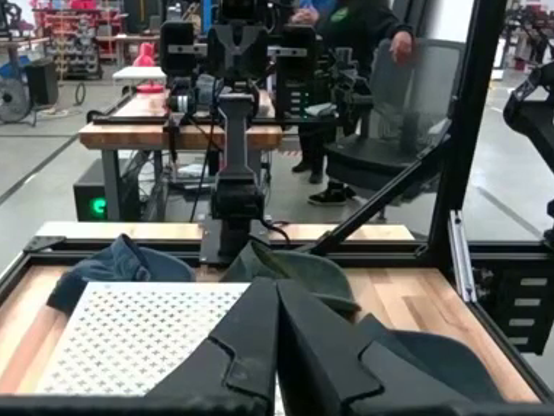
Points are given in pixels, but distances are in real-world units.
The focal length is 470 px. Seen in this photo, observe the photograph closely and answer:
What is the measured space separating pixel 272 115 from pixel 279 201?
53.09 inches

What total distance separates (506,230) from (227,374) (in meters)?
3.288

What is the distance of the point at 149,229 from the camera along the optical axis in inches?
37.18

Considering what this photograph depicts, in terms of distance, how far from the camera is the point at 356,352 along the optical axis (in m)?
0.071

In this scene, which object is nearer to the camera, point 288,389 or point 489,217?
point 288,389

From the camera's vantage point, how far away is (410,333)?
61.6cm

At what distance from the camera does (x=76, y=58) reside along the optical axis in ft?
18.224

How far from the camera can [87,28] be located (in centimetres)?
537.5

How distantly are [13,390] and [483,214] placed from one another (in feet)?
10.534

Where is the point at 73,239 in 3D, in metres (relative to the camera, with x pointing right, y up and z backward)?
(-0.389, -0.059, -0.866)

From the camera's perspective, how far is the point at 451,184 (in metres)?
0.805

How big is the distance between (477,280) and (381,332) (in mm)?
369

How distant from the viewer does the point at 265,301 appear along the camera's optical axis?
9.0cm

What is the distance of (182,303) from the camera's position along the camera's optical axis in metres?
0.486

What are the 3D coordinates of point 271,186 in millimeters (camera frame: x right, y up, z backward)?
(-53, 157, -3591)

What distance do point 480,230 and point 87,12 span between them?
15.671 ft

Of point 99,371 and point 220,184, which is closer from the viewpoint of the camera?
point 99,371

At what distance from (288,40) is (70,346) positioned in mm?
433

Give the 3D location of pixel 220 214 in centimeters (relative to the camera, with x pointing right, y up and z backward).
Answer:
(-9.7, -1.1, -78.7)

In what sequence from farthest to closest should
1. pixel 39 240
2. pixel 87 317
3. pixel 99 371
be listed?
pixel 39 240, pixel 87 317, pixel 99 371

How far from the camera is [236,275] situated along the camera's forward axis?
2.500 feet

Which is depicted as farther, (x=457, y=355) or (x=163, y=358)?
(x=457, y=355)

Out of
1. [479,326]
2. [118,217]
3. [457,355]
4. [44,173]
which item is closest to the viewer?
[457,355]
